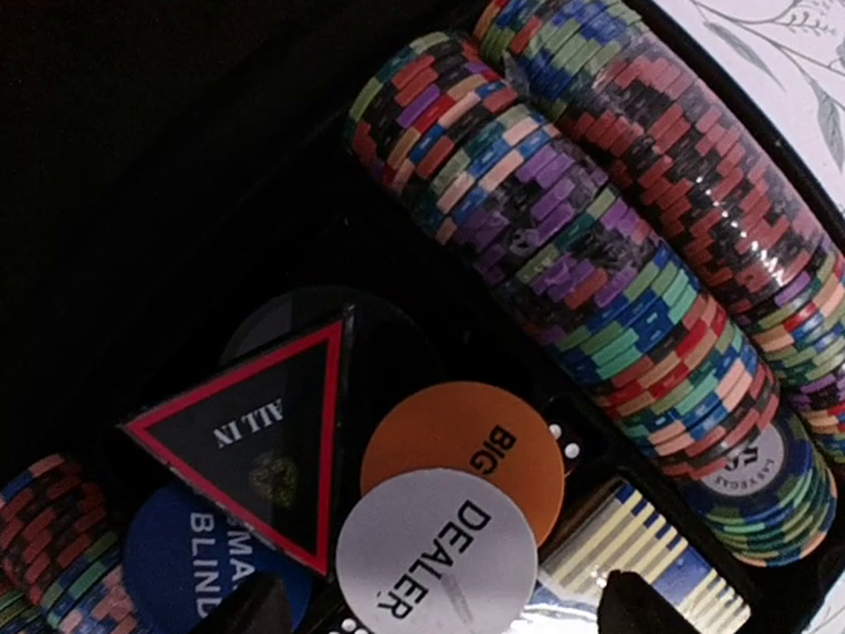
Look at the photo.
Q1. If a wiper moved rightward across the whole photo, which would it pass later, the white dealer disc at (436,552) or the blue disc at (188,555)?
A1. the white dealer disc

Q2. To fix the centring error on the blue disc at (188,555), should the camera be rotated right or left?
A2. left

